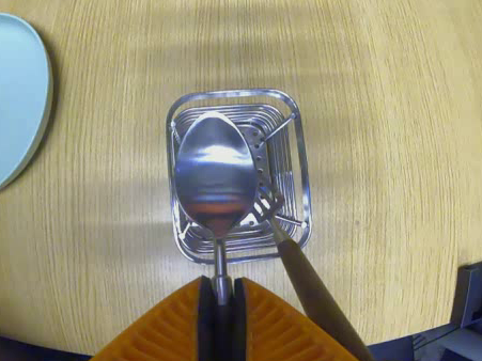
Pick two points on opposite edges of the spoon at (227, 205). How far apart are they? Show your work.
Physical size ~ 3.0 cm
Edge pixels: (188, 215), (255, 199)
Size in pixels = sqrt((255 - 188)**2 + (215 - 199)**2) = 69 px
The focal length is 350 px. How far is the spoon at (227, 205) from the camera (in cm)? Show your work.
Depth = focal length * physical size / size in pixels = 350 * 3.0 / 69 = 15.2 cm
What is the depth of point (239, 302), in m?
0.117
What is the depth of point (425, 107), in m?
0.291
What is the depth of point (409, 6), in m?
0.312
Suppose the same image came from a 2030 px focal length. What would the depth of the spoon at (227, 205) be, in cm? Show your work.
Depth = focal length * physical size / size in pixels = 2030 * 3.0 / 69 = 88.3 cm
